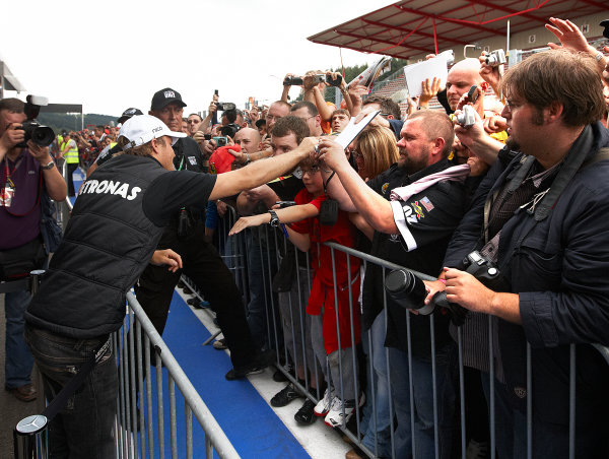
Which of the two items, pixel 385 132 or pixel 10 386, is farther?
pixel 10 386

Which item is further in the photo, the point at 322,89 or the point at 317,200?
the point at 322,89

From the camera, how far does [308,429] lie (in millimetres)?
3238

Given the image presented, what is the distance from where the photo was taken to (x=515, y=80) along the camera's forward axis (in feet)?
5.49

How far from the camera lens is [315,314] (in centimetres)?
309

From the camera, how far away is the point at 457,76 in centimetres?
318

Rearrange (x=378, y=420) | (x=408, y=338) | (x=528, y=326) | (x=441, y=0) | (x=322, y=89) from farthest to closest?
(x=441, y=0) > (x=322, y=89) > (x=378, y=420) > (x=408, y=338) > (x=528, y=326)

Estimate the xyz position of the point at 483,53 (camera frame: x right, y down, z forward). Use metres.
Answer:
(1.08, -1.06, 2.77)

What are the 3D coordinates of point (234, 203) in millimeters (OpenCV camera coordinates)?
(-638, -238, 4223)

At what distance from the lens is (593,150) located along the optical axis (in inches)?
63.0

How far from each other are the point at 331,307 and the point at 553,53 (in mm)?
1914

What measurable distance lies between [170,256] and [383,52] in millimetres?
29054

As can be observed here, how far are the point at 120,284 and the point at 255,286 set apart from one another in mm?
1921

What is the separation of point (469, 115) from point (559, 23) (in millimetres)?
920

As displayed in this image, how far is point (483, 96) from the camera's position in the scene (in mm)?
2652

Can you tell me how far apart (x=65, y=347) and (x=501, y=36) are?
2919cm

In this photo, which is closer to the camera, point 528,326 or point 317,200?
point 528,326

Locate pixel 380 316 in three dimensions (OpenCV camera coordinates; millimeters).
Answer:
(440, 505, 2678)

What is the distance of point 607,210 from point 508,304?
0.43 meters

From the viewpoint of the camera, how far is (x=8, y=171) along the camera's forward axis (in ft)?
12.0

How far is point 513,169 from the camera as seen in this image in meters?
1.96

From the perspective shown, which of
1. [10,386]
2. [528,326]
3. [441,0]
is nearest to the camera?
[528,326]

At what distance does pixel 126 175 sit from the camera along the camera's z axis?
2.44 metres
